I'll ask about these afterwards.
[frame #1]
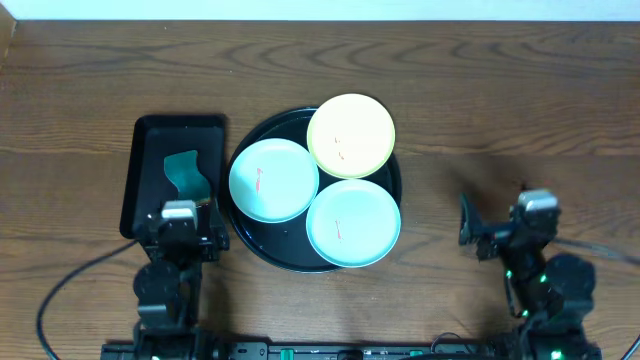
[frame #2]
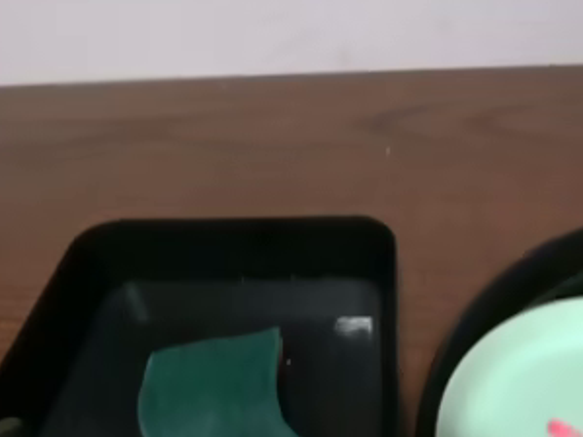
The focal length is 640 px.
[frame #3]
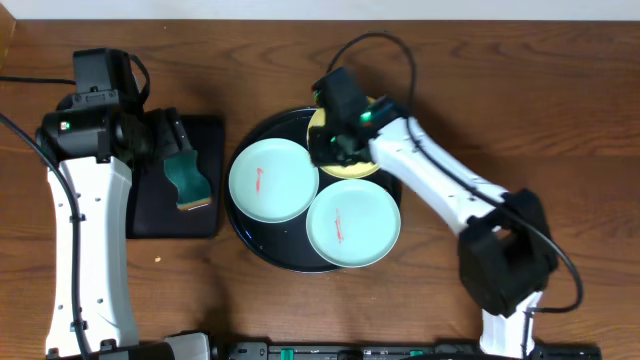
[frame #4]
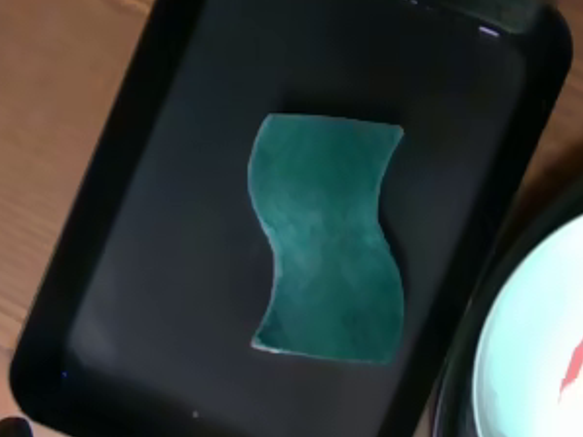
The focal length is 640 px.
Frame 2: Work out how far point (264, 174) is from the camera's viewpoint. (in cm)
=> Around 48.2 centimeters
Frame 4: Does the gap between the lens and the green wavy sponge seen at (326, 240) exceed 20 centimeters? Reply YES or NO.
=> YES
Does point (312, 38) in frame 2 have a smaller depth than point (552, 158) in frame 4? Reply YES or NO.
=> NO
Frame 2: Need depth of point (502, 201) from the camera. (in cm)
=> Around 42.3 centimeters
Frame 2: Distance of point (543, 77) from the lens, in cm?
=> Around 55.5 centimeters
